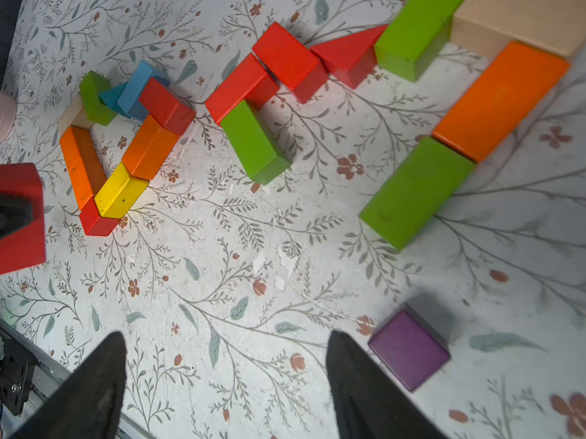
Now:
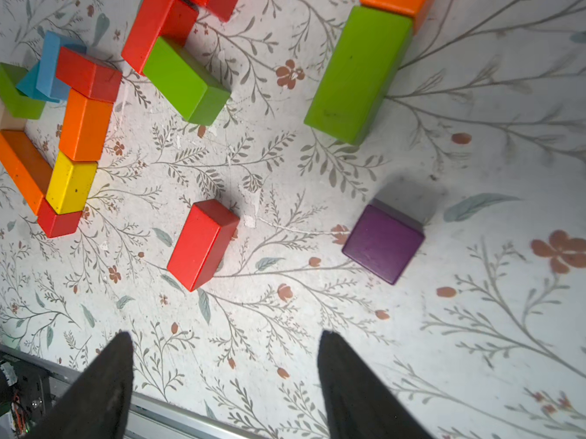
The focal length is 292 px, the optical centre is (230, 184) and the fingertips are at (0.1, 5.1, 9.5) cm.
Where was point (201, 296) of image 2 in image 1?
[213, 338]
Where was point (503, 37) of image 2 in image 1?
[553, 201]
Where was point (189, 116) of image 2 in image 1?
[253, 174]
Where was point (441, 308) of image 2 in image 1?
[451, 430]
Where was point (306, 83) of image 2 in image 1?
[364, 179]
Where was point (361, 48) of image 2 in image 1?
[424, 171]
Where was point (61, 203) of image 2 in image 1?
[107, 207]
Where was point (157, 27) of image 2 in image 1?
[244, 91]
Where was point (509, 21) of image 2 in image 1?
[560, 189]
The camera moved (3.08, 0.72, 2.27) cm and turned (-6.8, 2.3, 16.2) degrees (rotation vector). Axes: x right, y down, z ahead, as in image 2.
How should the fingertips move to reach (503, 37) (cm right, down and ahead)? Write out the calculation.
Match in image 1: (553, 201)
Lens distortion: small, but non-square pixels can throw off triangulation
Depth ≈ 14.2 cm
Right of the camera ≈ 13.4 cm
Down from the camera ≈ -6.7 cm
Offset = (right, down, depth) - fingertips = (13.4, -6.7, 14.2) - (0.1, 5.1, 9.5) = (13.3, -11.8, 4.7) cm
Between the fingers? no
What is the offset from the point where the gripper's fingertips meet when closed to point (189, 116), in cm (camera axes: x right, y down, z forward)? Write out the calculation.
Match in image 1: (253, 174)
Lens distortion: small
Without the rotation = (253, 174) rotated by (6.8, -2.3, -16.2) degrees = (233, 135)
Parallax in x = 233 - 189 = 44 px
Pixels from centre = 233 - 230 = 3 px
Depth = (focal length × move right - pixels from centre × move ahead) / parallax = (292 × 3.08 - 3 × 2.27) / 44 = (899.36 - 6.81) / 44 = 892.55 / 44 = 20.3 cm
Right of the camera ≈ -2.8 cm
Down from the camera ≈ -4.4 cm
Offset = (right, down, depth) - fingertips = (-2.8, -4.4, 20.3) - (0.1, 5.1, 9.5) = (-2.9, -9.5, 10.8) cm
Between the fingers? no
